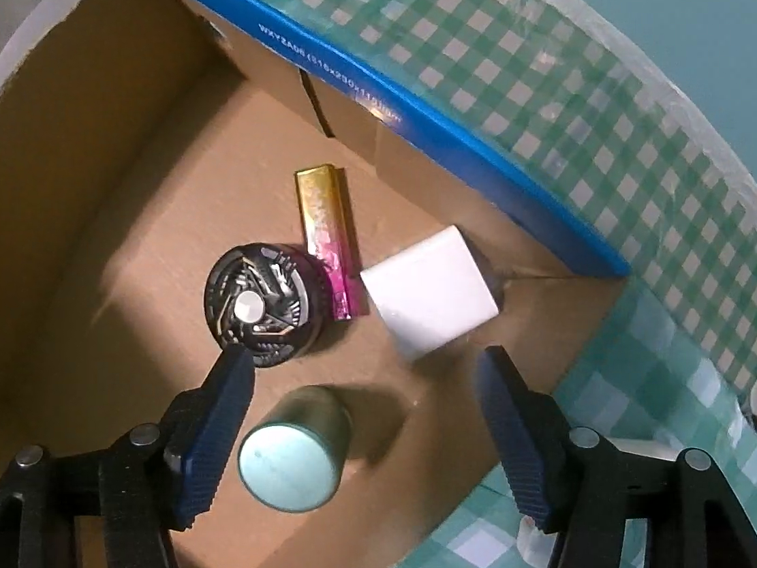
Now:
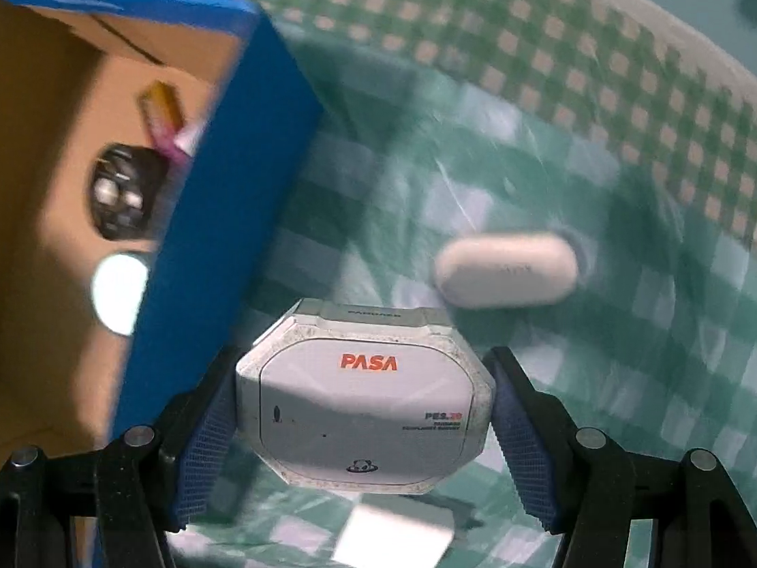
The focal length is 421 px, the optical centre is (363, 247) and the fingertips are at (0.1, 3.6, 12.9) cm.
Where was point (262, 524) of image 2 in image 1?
out of view
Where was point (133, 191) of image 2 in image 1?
[286, 318]
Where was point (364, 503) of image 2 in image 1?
out of view
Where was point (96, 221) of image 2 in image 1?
[212, 319]
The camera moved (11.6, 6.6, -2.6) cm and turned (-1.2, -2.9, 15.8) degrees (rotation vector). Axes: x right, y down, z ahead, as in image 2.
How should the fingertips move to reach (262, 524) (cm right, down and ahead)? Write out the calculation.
In image 1: out of view, so can't triangulate
Depth by eye: about 22.7 cm
Right of the camera: about -6.6 cm
Down from the camera: about 18.2 cm
From the fingertips = (right, down, depth) - fingertips = (-6.6, 18.2, 22.7) - (0.1, 3.6, 12.9) = (-6.7, 14.6, 9.8) cm
Would the fingertips close on that exact spot? no
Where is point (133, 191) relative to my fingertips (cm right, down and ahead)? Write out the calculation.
In image 1: (286, 318)
Lens distortion: too large to triangulate
Depth by eye: about 21.0 cm
Right of the camera: about -12.9 cm
Down from the camera: about -3.1 cm
From the fingertips = (right, down, depth) - fingertips = (-12.9, -3.1, 21.0) - (0.1, 3.6, 12.9) = (-13.0, -6.7, 8.1) cm
Would the fingertips close on that exact spot? no
